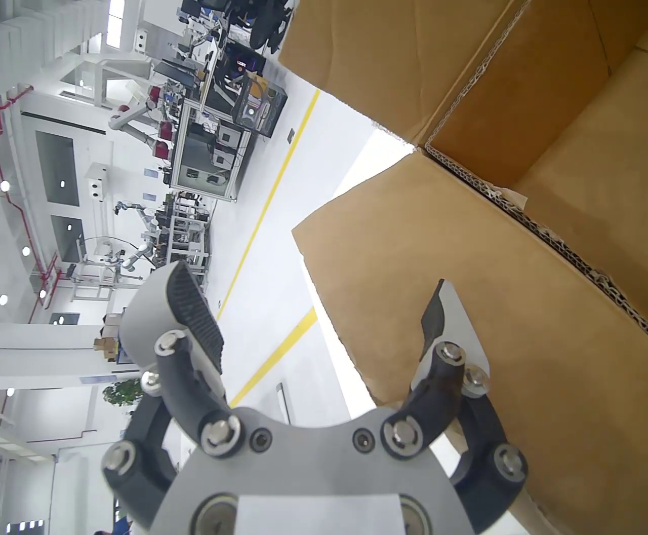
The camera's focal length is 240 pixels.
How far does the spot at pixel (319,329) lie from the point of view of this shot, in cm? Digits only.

158.9

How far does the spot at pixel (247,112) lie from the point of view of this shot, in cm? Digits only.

248.2

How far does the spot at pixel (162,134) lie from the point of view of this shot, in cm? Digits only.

343.2

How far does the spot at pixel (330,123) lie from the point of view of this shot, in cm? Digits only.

171.8

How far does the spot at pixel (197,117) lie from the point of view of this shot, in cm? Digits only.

330.7

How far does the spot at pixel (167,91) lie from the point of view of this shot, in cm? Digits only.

283.1

